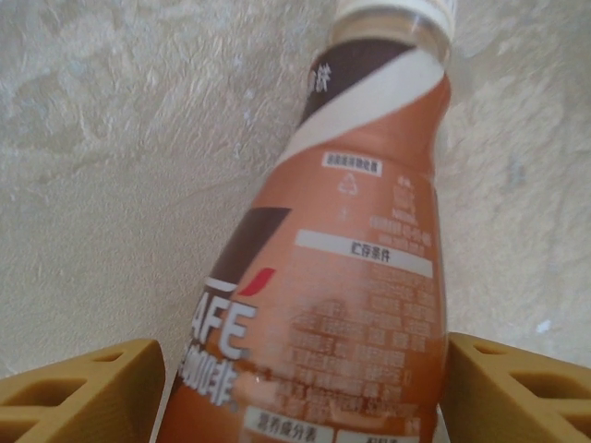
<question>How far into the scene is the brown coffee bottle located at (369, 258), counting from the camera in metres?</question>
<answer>Approximately 0.066 metres.</answer>
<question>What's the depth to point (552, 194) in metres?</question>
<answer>Approximately 0.119 metres.</answer>
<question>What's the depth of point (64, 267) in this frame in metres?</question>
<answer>Approximately 0.112 metres.</answer>
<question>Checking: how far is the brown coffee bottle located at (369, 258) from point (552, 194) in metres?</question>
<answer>Approximately 0.091 metres.</answer>
